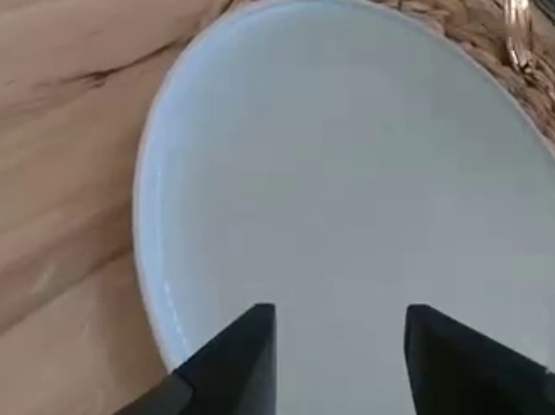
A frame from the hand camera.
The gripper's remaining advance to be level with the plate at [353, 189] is 14.7 cm.
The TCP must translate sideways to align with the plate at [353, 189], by 1.4 cm to the right.
